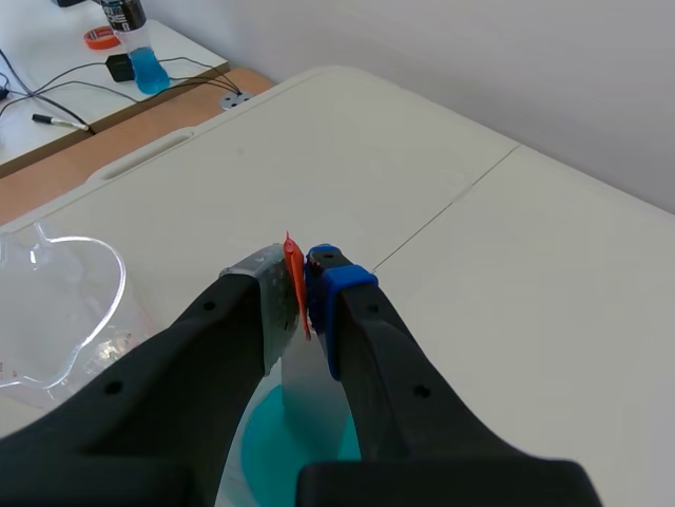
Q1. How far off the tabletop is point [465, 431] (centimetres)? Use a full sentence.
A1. Relative to the tabletop, the height of point [465, 431] is 20.0 cm.

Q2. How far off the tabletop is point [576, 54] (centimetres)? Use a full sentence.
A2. Point [576, 54] is 3.2 cm above the tabletop.

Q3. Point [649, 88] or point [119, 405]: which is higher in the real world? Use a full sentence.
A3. Of point [649, 88] and point [119, 405], point [119, 405] is higher.

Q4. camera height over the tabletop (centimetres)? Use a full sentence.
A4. The lens's height over the tabletop is 26.1 cm.

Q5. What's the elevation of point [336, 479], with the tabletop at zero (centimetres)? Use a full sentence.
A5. Point [336, 479] is 21.4 cm above the tabletop.

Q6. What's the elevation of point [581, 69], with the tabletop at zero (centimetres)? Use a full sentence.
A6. Relative to the tabletop, the height of point [581, 69] is 1.8 cm.

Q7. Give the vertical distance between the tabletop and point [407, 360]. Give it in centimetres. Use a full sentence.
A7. Relative to the tabletop, the height of point [407, 360] is 19.2 cm.

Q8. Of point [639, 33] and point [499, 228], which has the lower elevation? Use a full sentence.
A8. The one that's lower is point [499, 228].

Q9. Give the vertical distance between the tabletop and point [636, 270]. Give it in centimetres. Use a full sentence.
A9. Point [636, 270] is 0.0 cm above the tabletop.

